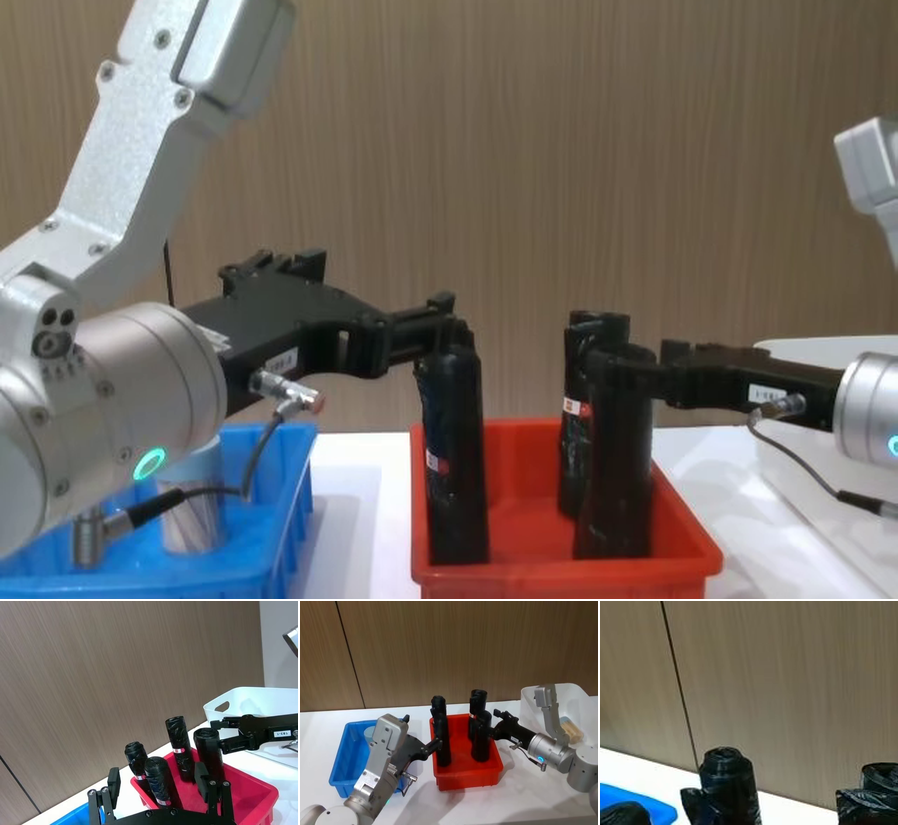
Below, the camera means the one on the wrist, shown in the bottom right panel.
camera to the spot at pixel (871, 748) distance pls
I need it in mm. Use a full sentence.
The spot at pixel (871, 748) sits 456 mm from the camera.
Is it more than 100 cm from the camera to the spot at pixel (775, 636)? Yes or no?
no
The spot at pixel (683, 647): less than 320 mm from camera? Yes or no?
no
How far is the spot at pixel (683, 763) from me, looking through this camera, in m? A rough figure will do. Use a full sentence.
Along the camera's viewing axis, the spot at pixel (683, 763) is 0.68 m out.
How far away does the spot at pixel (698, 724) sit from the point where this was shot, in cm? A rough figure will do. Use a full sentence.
The distance between the lens and the spot at pixel (698, 724) is 62 cm.
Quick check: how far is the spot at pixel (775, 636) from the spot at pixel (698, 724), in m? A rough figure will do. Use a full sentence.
Measured point to point, the spot at pixel (775, 636) and the spot at pixel (698, 724) are 0.19 m apart.
